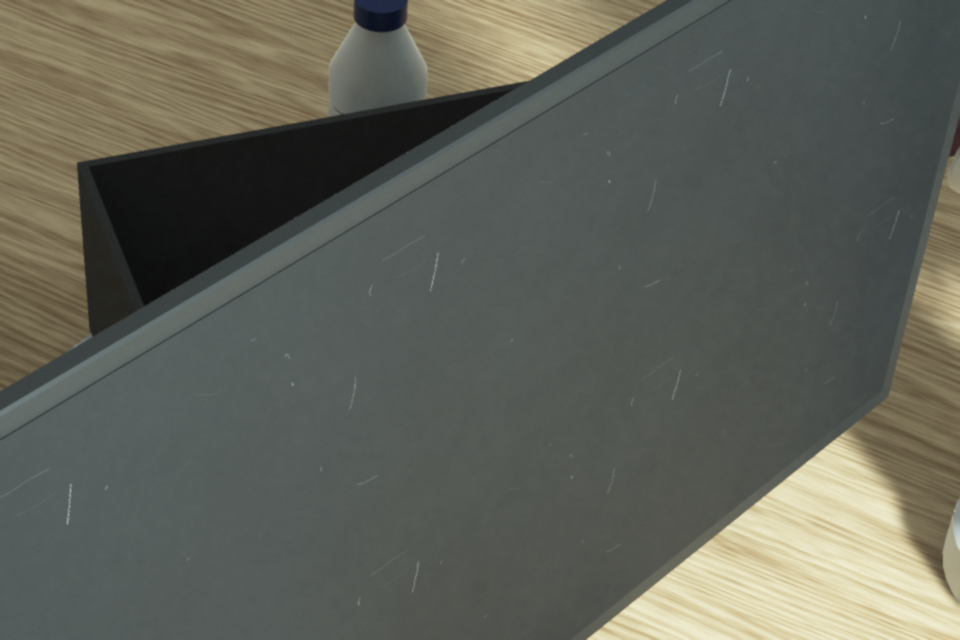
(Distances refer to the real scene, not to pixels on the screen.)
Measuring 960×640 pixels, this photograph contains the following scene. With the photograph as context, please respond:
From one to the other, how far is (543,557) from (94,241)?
38.5 cm

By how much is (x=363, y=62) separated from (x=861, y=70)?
0.421 meters

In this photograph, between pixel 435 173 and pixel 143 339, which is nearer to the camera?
pixel 143 339

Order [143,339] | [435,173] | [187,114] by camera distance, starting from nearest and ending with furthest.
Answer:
[143,339] < [435,173] < [187,114]

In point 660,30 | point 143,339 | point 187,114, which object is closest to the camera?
point 143,339

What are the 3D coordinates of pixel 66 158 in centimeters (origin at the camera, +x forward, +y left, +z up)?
(139.8, 25.3, 9.9)

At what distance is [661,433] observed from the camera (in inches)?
37.40

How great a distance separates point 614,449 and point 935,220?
0.543 metres

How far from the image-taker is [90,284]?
1249 millimetres

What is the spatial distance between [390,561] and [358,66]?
0.498 meters

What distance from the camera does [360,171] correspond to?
127.6cm

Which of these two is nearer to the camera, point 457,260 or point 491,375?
point 457,260

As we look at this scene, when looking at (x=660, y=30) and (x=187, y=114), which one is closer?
(x=660, y=30)

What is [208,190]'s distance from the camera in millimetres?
1246

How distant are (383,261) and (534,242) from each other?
8.2cm

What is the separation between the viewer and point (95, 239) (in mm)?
1199

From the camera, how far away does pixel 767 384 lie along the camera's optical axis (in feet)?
3.304

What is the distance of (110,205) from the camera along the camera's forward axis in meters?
1.228

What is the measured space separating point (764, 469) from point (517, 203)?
0.332 meters

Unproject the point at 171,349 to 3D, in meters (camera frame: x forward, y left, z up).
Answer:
(0.663, 0.090, -0.009)

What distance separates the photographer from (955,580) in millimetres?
1170

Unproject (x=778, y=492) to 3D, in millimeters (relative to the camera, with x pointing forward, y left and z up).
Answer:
(1226, -160, -93)

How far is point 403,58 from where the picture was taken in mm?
1274
